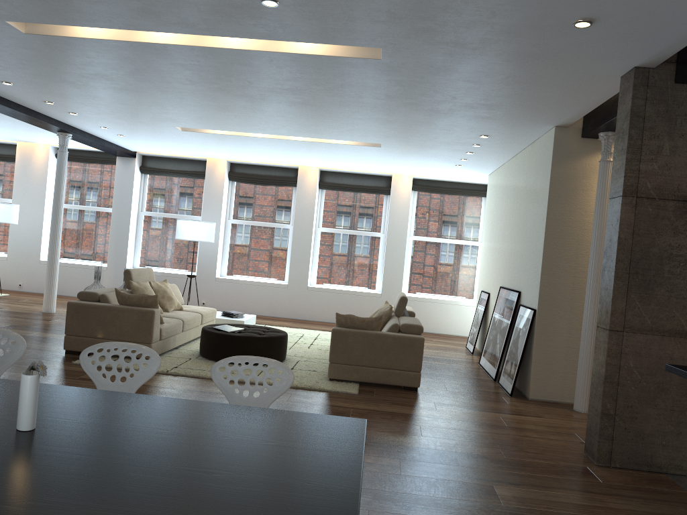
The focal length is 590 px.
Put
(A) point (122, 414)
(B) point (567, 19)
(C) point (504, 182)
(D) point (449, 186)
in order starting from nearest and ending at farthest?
(A) point (122, 414) → (B) point (567, 19) → (C) point (504, 182) → (D) point (449, 186)

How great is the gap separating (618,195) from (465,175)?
249 inches

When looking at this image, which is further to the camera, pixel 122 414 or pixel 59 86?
pixel 59 86

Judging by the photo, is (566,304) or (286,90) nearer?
(286,90)

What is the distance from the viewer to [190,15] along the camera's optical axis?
4.23m

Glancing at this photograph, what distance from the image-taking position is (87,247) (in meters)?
12.3

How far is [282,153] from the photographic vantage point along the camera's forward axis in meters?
10.2

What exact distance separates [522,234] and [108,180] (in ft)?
28.5

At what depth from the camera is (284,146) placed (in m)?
9.45

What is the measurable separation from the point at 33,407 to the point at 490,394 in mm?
5392

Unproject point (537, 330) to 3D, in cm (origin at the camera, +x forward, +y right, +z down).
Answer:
(649, 212, 79)

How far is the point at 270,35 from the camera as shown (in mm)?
4498

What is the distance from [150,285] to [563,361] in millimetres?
5254

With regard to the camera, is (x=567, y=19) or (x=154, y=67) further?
(x=154, y=67)

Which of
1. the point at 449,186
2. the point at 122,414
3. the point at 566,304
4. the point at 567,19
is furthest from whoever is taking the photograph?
the point at 449,186

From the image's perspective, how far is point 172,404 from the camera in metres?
2.45

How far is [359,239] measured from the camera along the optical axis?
39.2ft

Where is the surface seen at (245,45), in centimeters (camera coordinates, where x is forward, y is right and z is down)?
(488, -80, -174)

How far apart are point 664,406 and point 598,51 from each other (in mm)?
2637

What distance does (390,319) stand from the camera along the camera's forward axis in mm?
7130

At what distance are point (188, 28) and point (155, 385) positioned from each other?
10.5 feet

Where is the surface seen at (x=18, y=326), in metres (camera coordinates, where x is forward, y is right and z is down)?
(8.03, -4.39, 0.94)

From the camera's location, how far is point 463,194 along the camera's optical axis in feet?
38.4
